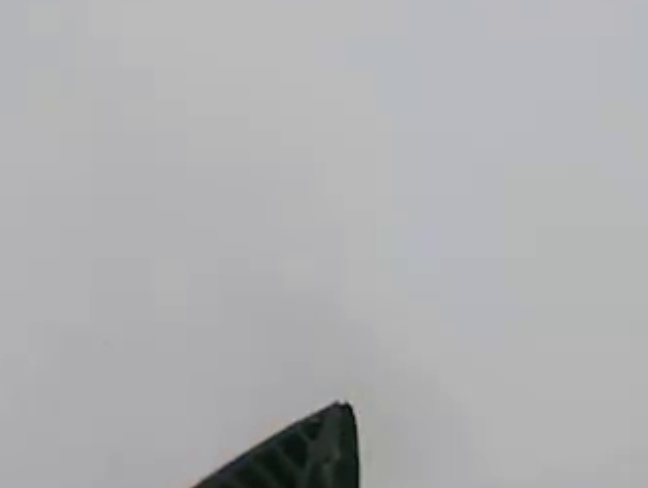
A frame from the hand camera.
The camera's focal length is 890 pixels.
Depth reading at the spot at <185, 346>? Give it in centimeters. 46.4
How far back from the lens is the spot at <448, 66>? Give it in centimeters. 40.5
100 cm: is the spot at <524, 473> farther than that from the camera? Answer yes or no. No.
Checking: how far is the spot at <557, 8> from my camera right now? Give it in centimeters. 39.5
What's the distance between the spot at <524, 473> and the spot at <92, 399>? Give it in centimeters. 25.4
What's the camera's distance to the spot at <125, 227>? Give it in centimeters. 43.0
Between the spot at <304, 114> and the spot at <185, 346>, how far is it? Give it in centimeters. 13.7
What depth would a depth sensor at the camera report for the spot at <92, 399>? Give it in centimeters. 47.2
